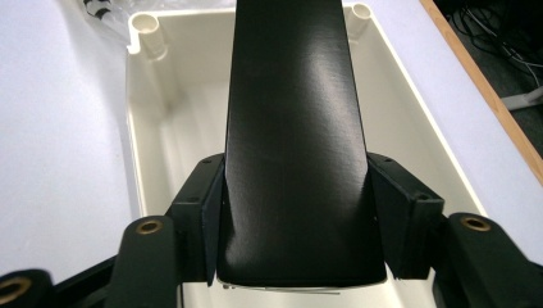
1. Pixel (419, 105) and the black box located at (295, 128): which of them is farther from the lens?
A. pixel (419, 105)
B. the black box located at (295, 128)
A
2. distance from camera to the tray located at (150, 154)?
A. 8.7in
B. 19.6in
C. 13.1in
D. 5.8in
A
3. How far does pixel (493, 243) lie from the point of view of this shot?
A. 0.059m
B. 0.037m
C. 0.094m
A
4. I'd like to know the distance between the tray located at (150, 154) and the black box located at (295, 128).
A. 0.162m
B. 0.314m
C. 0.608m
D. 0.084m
A
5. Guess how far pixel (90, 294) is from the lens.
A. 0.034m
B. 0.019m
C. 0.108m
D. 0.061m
D
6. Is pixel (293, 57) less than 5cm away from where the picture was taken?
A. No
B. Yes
A
